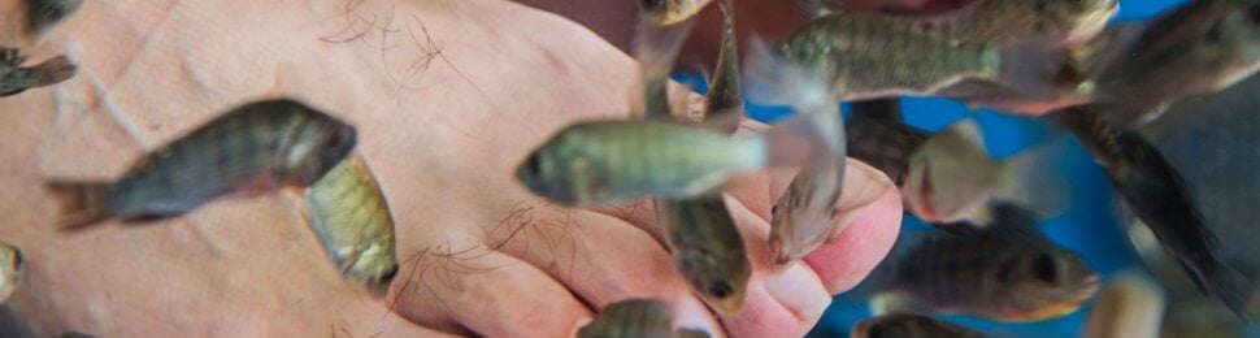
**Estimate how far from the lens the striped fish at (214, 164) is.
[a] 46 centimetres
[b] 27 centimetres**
b

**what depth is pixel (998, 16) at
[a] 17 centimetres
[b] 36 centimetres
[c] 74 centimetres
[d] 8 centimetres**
b

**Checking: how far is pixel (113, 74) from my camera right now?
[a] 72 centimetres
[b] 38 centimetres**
b

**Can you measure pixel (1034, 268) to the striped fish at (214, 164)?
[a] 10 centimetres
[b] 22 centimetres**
b

